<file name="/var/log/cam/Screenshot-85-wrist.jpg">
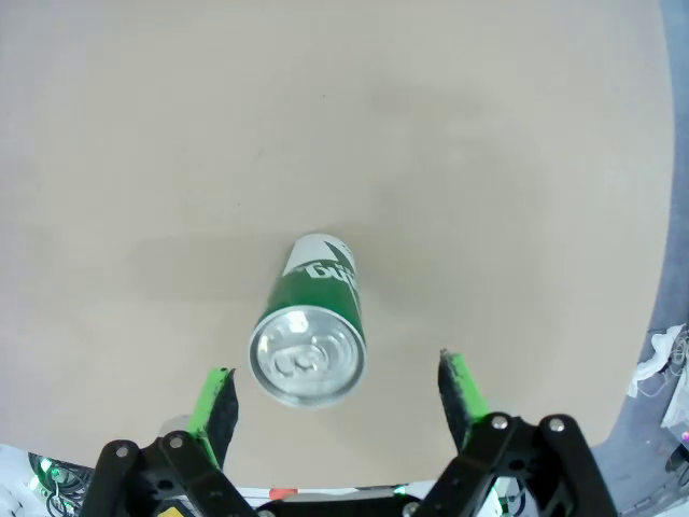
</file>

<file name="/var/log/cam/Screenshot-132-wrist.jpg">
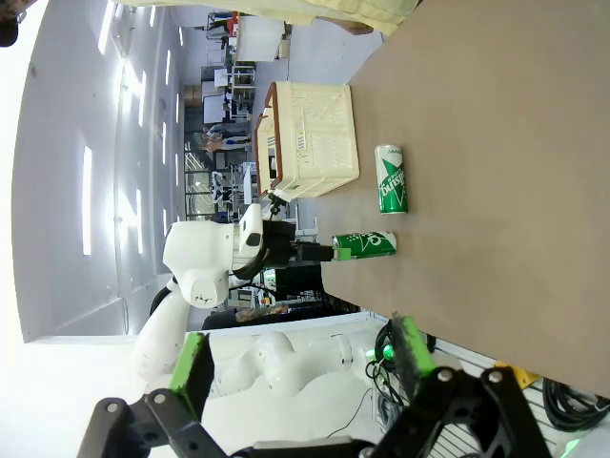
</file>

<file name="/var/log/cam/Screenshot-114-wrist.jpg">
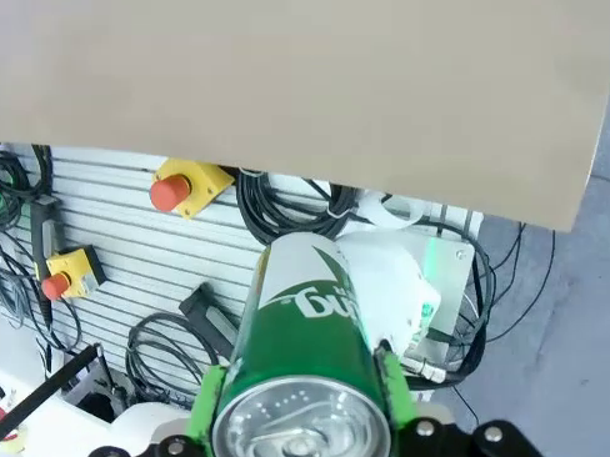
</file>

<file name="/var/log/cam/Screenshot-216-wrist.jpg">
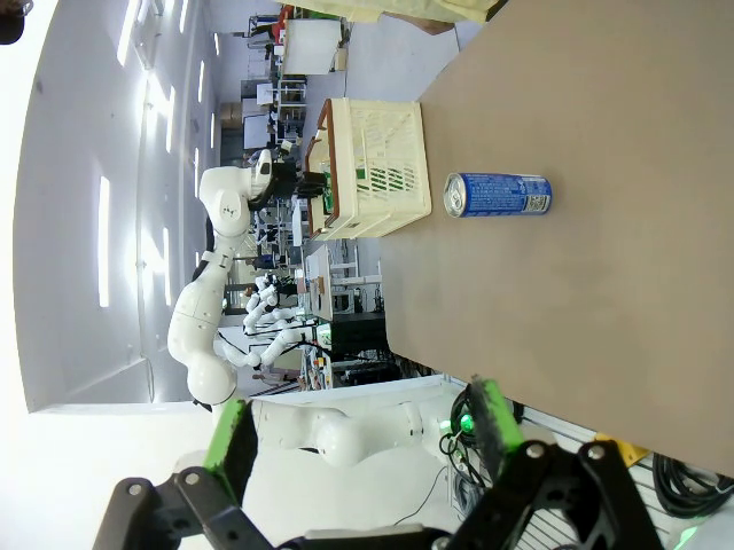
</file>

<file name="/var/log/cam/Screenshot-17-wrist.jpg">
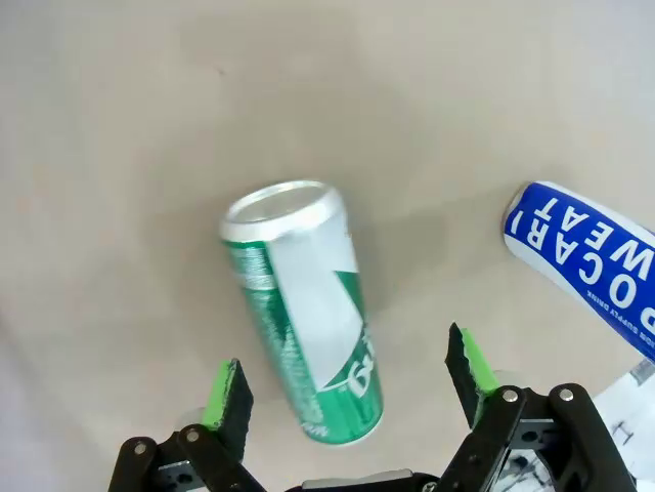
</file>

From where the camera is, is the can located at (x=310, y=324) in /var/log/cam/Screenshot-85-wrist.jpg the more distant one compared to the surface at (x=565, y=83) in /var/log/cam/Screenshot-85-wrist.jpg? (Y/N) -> N
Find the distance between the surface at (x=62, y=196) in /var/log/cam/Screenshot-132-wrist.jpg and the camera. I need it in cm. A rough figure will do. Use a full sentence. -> Along the camera's viewing axis, the surface at (x=62, y=196) in /var/log/cam/Screenshot-132-wrist.jpg is 245 cm out.
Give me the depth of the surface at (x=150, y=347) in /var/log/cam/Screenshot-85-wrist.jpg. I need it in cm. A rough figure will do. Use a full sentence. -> The depth of the surface at (x=150, y=347) in /var/log/cam/Screenshot-85-wrist.jpg is 31 cm.
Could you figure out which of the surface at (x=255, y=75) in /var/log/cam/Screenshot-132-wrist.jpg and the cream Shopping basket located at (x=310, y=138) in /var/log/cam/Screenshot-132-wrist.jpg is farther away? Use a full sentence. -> As for the surface at (x=255, y=75) in /var/log/cam/Screenshot-132-wrist.jpg and the cream Shopping basket located at (x=310, y=138) in /var/log/cam/Screenshot-132-wrist.jpg, the farther away is the surface at (x=255, y=75) in /var/log/cam/Screenshot-132-wrist.jpg.
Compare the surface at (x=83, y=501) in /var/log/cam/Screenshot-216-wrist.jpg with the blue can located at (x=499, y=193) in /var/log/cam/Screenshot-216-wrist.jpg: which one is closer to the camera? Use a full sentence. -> Out of the surface at (x=83, y=501) in /var/log/cam/Screenshot-216-wrist.jpg and the blue can located at (x=499, y=193) in /var/log/cam/Screenshot-216-wrist.jpg, closest to the camera is the blue can located at (x=499, y=193) in /var/log/cam/Screenshot-216-wrist.jpg.
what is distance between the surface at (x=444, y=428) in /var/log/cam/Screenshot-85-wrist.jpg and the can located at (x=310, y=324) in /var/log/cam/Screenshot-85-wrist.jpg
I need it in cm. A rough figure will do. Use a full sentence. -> The distance from the surface at (x=444, y=428) in /var/log/cam/Screenshot-85-wrist.jpg to the can located at (x=310, y=324) in /var/log/cam/Screenshot-85-wrist.jpg is 25 cm.
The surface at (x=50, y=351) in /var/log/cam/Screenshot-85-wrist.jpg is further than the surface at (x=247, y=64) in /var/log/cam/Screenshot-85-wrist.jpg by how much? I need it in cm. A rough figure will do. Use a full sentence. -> The surface at (x=50, y=351) in /var/log/cam/Screenshot-85-wrist.jpg is more remote from the camera than the surface at (x=247, y=64) in /var/log/cam/Screenshot-85-wrist.jpg by 7 cm.
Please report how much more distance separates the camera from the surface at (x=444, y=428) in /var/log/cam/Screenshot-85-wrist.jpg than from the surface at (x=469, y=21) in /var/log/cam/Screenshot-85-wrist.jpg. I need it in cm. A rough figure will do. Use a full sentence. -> The camera's distance to the surface at (x=444, y=428) in /var/log/cam/Screenshot-85-wrist.jpg is greater than its distance to the surface at (x=469, y=21) in /var/log/cam/Screenshot-85-wrist.jpg by 11 cm.
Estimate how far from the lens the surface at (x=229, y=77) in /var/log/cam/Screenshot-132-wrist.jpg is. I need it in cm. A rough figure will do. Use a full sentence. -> The surface at (x=229, y=77) in /var/log/cam/Screenshot-132-wrist.jpg has a depth from the camera of 526 cm.
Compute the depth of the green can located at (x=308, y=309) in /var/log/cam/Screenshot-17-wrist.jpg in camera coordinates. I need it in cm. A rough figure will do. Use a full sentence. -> Looking through the camera, the green can located at (x=308, y=309) in /var/log/cam/Screenshot-17-wrist.jpg is about 14 cm away.
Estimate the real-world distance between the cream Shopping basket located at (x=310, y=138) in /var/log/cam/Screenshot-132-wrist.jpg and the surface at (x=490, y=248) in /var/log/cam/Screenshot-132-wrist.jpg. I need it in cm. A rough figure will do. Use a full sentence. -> A string stretched from the cream Shopping basket located at (x=310, y=138) in /var/log/cam/Screenshot-132-wrist.jpg to the surface at (x=490, y=248) in /var/log/cam/Screenshot-132-wrist.jpg would measure 52 cm.
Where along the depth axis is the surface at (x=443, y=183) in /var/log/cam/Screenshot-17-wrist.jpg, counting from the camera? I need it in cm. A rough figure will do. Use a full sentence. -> The camera sees the surface at (x=443, y=183) in /var/log/cam/Screenshot-17-wrist.jpg at a depth of 19 cm.
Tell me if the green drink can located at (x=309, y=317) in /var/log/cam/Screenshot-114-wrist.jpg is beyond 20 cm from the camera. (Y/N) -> N
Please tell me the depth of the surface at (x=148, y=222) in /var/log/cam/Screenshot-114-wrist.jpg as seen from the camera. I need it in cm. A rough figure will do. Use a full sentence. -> Looking through the camera, the surface at (x=148, y=222) in /var/log/cam/Screenshot-114-wrist.jpg is about 65 cm away.
